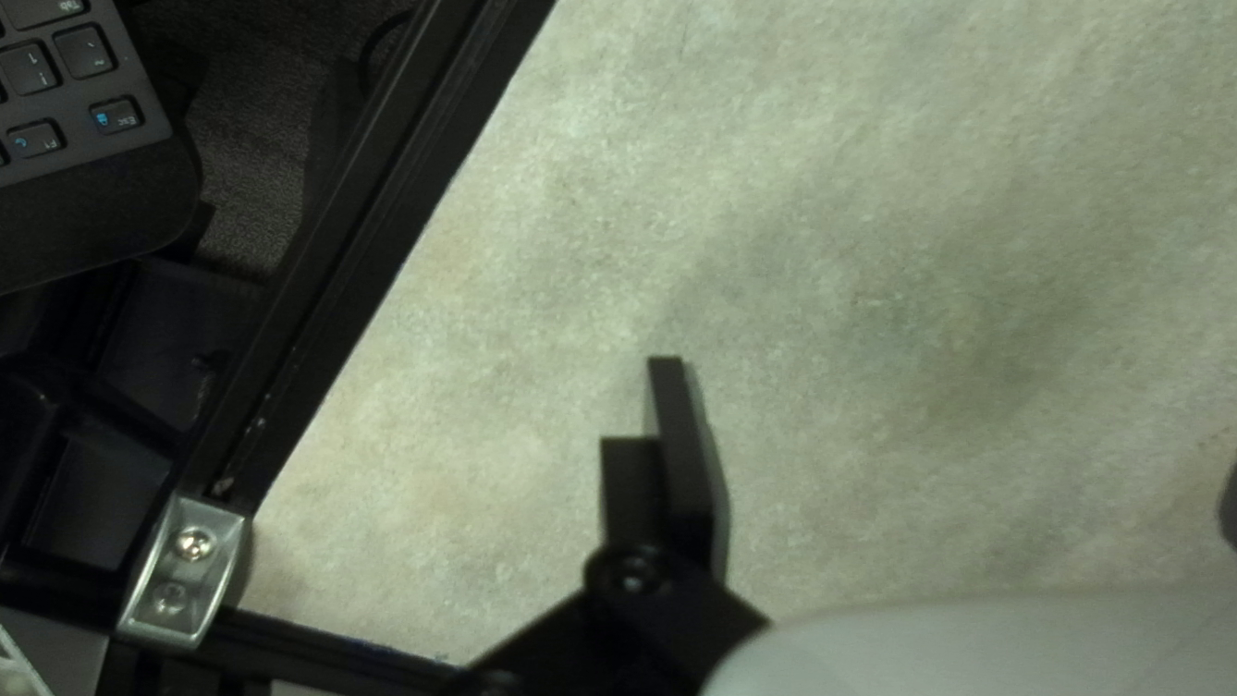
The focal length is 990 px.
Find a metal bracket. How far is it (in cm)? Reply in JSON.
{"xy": [192, 553], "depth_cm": 23.9}
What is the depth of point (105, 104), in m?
0.333
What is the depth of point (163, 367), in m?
1.016
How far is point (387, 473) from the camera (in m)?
0.243
